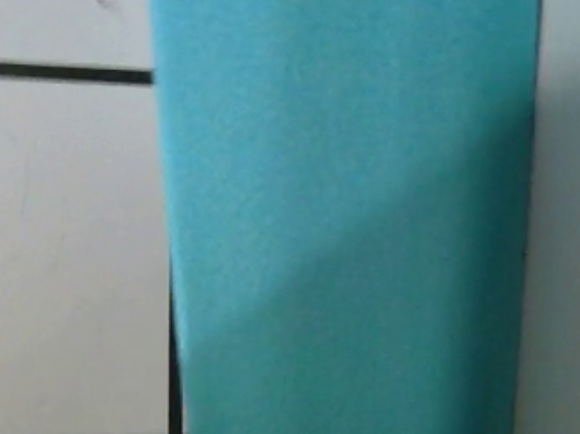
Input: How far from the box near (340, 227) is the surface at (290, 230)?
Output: roughly 0.4 cm
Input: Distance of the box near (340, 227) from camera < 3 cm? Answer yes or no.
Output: no
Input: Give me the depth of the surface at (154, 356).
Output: roughly 18.8 cm
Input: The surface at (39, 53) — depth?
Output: roughly 16.6 cm
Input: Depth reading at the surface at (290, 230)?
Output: roughly 5.2 cm
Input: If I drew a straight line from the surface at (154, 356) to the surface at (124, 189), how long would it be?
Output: roughly 4.6 cm
